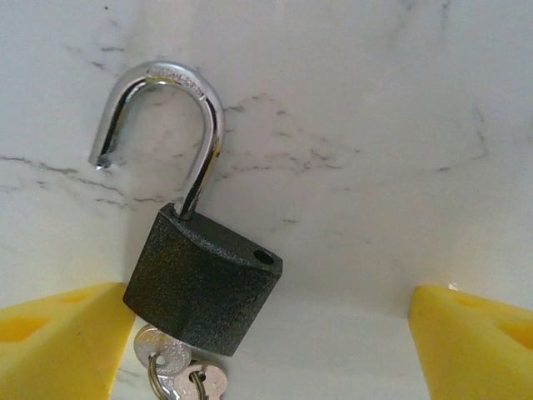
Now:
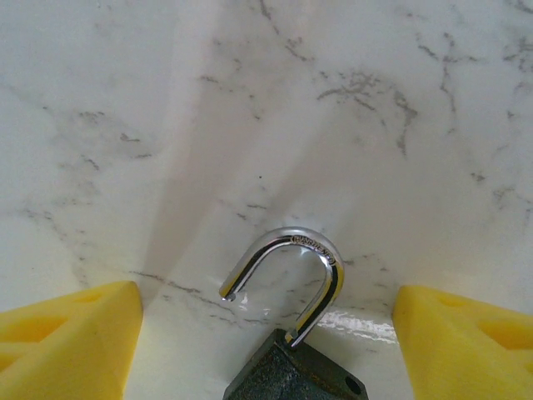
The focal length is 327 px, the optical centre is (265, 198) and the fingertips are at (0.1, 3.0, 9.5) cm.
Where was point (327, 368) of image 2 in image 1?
[228, 239]
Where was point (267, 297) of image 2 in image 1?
[154, 169]
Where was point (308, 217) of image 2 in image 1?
[177, 55]
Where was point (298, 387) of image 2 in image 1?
[191, 258]
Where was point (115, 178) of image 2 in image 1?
out of view
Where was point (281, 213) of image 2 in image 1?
[144, 54]
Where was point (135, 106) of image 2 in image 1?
out of view
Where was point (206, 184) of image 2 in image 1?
[46, 27]
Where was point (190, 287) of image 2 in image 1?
[64, 167]
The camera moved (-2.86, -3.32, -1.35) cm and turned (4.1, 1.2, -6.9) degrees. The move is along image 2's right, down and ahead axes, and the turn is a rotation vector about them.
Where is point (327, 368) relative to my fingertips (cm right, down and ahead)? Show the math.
In image 1: (228, 239)
Lens distortion: small
Without the rotation = (228, 239) rotated by (-4.1, -1.2, 6.9) degrees = (214, 258)
Disparity in x = 214 − 327 = -113 px
Pixels from centre = 214 − 265 = -51 px
Depth = (focal length × move right − pixels from centre × move ahead) / disparity = (327 × (-2.86) − (-51) × (-1.35)) / (-113) = (-935.22 − 68.85) / (-113) = -1004.07 / (-113) = 8.9 cm
Right of the camera = (x − centre x) × depth / focal length = (327 − 265) × 8.9 / 327 = 1.7 cm
Down from the camera = (y − centre y) × depth / focal length = (368 − 198) × 8.9 / 327 = 4.6 cm
From the fingertips = (right, down, depth) − fingertips = (1.7, 4.6, 8.9) − (0.1, 3.0, 9.5) = (1.6, 1.6, -0.6) cm
If I closed now, would that point be between the fingertips? maybe
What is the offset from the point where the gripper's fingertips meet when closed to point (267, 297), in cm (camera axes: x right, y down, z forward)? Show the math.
In image 1: (154, 169)
Lens distortion: small
Without the rotation = (154, 169) rotated by (-4.1, -1.2, 6.9) degrees = (150, 179)
Disparity in y = 179 − 297 = -118 px
Pixels from centre = 179 − 198 = -19 px
Depth = (focal length × move down − pixels from centre × move ahead) / disparity = (327 × (-3.32) − (-19) × (-1.35)) / (-118) = (-1085.64 − 25.65) / (-118) = -1111.29 / (-118) = 9.4 cm
Right of the camera = (x − centre x) × depth / focal length = (267 − 265) × 9.4 / 327 = 0.1 cm
Down from the camera = (y − centre y) × depth / focal length = (297 − 198) × 9.4 / 327 = 2.8 cm
From the fingertips = (right, down, depth) − fingertips = (0.1, 2.8, 9.4) − (0.1, 3.0, 9.5) = (0.0, -0.2, -0.1) cm
If I closed now, would that point be between the fingertips? yes
